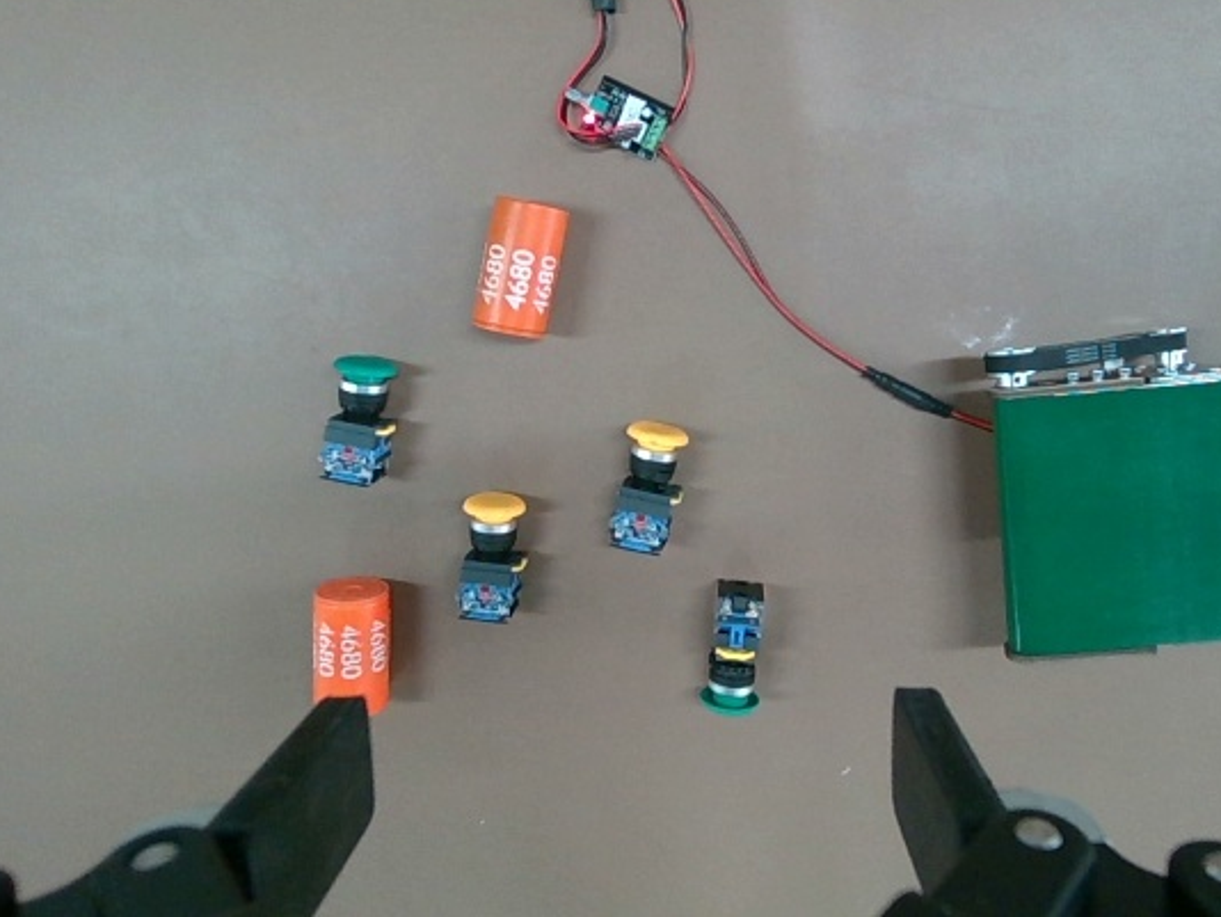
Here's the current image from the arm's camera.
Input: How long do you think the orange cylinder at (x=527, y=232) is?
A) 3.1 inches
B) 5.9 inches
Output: A
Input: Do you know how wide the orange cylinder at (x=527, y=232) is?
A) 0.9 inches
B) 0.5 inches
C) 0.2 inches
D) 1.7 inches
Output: D
